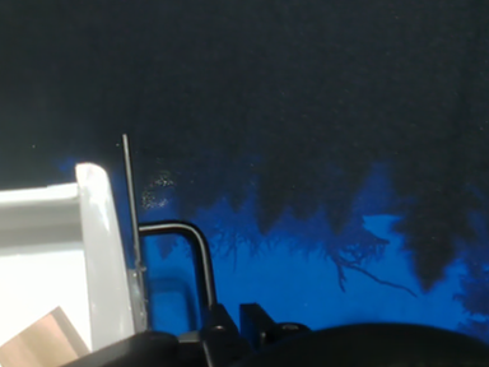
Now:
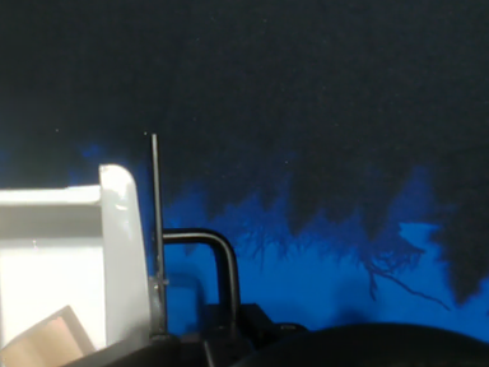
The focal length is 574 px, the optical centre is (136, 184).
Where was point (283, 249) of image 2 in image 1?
[254, 247]
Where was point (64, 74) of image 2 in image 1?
[38, 93]
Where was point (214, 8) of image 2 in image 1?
[176, 24]
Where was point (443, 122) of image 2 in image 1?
[398, 120]
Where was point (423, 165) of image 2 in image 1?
[381, 160]
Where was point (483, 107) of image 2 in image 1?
[434, 103]
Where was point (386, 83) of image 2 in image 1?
[341, 86]
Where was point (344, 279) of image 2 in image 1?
[314, 273]
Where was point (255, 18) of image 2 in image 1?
[215, 32]
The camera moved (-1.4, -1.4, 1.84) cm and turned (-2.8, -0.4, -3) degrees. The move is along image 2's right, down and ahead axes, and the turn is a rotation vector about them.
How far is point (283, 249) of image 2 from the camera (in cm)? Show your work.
In image 1: (254, 247)
Lens distortion: small
With the camera's turn undone = (254, 247) rotated by (2.8, 0.4, 3) degrees = (255, 225)
Parallax in x = 255 - 283 = -28 px
Pixels from centre = 255 - 136 = 119 px
Depth = (focal length · move right - pixels from centre · move ahead) / parallax = (574 · (-1.4) - 119 · 1.84) / (-28) = (-803.6 - 218.96) / (-28) = -1022.56 / (-28) = 36.5 cm
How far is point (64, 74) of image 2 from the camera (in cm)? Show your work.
In image 1: (38, 93)
Lens distortion: small
With the camera's turn undone = (38, 93) rotated by (2.8, 0.4, 3) degrees = (47, 59)
Parallax in x = 47 - 64 = -17 px
Pixels from centre = 47 - 136 = -89 px
Depth = (focal length · move right - pixels from centre · move ahead) / parallax = (574 · (-1.4) - (-89) · 1.84) / (-17) = (-803.6 - (-163.76)) / (-17) = -639.84 / (-17) = 37.6 cm
